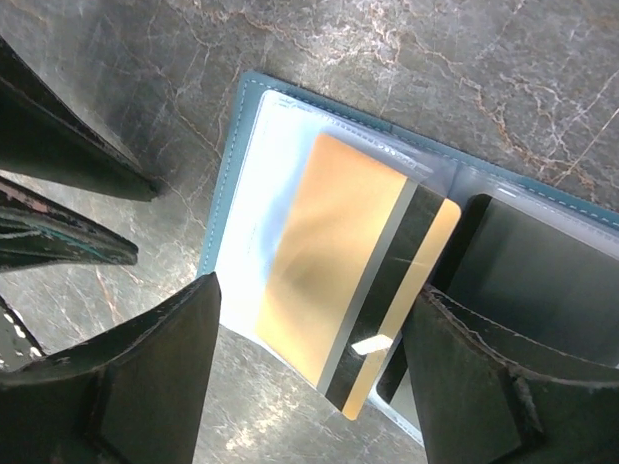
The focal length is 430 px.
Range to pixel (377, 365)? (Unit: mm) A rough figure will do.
138 mm
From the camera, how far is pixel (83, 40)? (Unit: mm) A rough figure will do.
194 mm
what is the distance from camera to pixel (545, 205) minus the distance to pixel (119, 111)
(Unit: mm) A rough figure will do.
-66 mm
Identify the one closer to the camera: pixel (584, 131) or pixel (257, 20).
pixel (584, 131)
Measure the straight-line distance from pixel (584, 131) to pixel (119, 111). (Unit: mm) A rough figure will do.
181 mm
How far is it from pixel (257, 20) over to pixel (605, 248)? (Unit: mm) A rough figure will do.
136 mm
